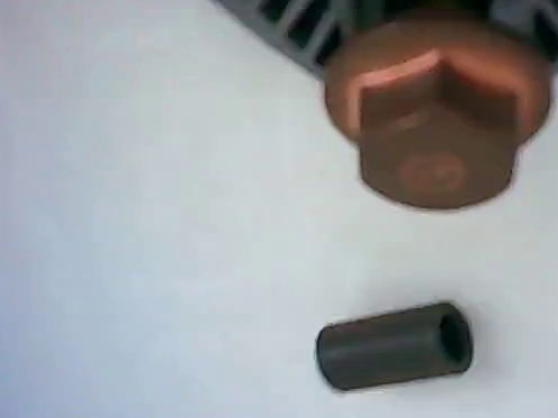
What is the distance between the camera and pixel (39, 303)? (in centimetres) Roughly 19.5 centimeters from the viewpoint.
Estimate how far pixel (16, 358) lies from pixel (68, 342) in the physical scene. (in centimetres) Looks like 1.8 centimeters.
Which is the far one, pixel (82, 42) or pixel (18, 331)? Probably pixel (82, 42).
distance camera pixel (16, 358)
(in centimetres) Estimated at 18.8 centimeters.
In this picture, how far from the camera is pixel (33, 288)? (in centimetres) It's about 19.5 centimeters away.
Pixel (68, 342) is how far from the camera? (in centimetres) Depth: 19.6 centimeters.
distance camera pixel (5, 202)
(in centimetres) Depth: 19.7 centimeters.
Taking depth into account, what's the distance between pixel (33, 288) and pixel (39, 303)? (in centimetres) Roughly 0.6 centimeters.
